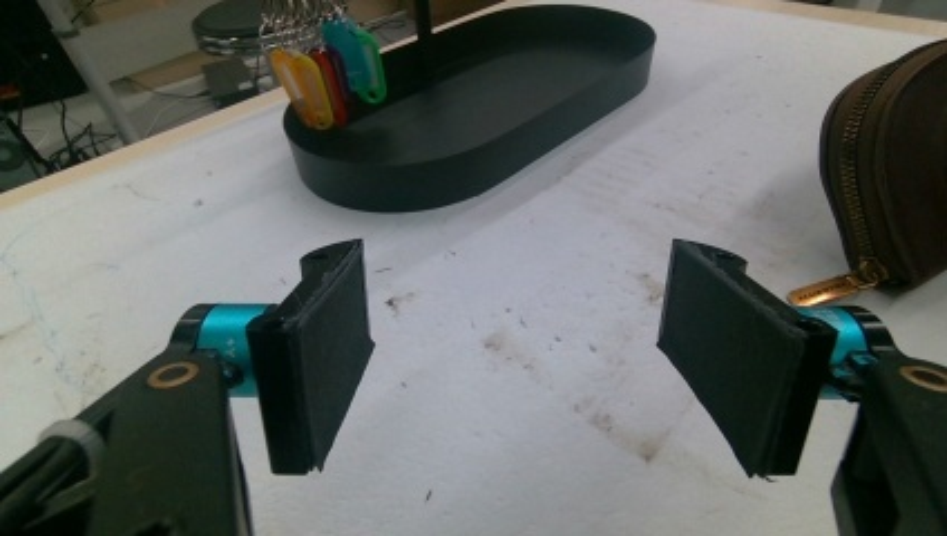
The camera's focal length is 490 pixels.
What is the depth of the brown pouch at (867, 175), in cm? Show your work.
True span ≈ 8.6 cm
Edge pixels: (867, 74), (867, 286)
Span in the image = 286 - 74 = 212 px
Depth = focal length * true span / span in the image = 490 * 8.6 / 212 = 19.9 cm
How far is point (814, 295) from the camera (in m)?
0.200
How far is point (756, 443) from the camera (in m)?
0.077
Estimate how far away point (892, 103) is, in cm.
18.2
